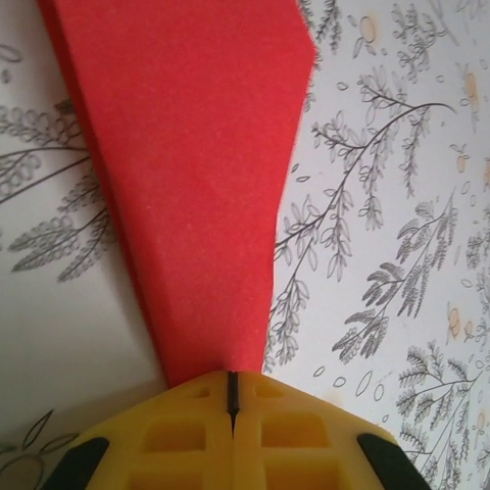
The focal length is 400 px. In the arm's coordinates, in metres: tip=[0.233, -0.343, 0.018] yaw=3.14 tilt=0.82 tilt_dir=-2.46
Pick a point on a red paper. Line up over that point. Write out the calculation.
Red paper: pixel (186, 87)
Spot straight below the gripper: (220, 386)
Error right in the picture ≈ -0.017 m
Error up in the picture ≈ 0.065 m
Picture right, in the arm's axes = (cos(yaw), sin(yaw)) = (cos(3.14), sin(3.14)) = (-1.000, 0.002)
Picture up, in the arm's axes = (-sin(yaw), cos(yaw)) = (-0.002, -1.000)
Move = error right × picture right + error up × picture up = -0.017 × (-1.000, 0.002) + 0.065 × (-0.002, -1.000) = (0.017, -0.065) m
New position = tip + move = (0.233, -0.343) + (0.017, -0.065) = (0.250, -0.408) m
Distance to move = √(0.017² + (-0.065)²) = 0.067 m
Lined up before the move (within 0.02 m)? 0.067 ≥ 0.02, so no
